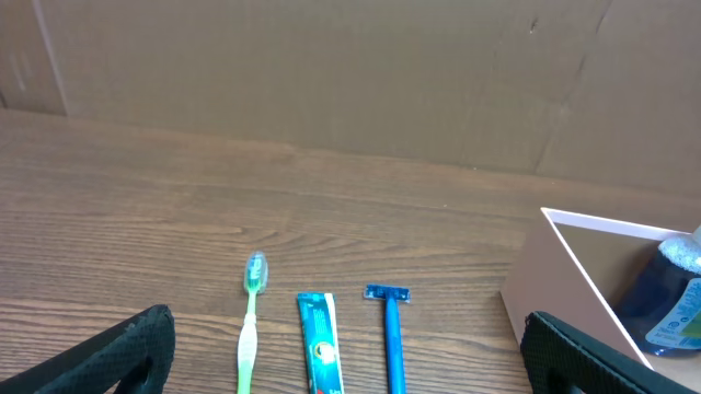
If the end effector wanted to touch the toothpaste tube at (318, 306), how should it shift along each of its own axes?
28 mm left / 143 mm down / 159 mm forward
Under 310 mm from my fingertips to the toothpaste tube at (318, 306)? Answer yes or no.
yes
